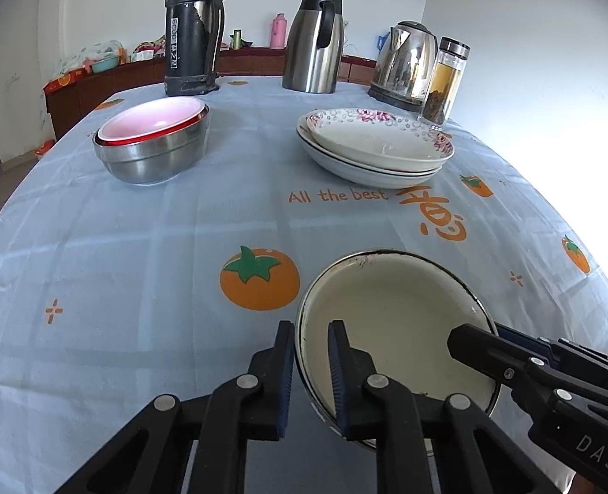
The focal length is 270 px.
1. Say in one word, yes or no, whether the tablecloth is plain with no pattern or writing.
No
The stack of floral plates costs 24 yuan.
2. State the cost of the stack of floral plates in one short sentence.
The stack of floral plates costs 24 yuan.
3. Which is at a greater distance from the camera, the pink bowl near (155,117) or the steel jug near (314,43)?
the steel jug
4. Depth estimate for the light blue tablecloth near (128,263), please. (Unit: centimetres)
17.1 centimetres
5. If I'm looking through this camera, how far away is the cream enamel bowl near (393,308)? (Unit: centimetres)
14.0 centimetres
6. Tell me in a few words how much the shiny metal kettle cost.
Can't tell from the photo.
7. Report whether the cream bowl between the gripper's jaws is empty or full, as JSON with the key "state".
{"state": "empty"}
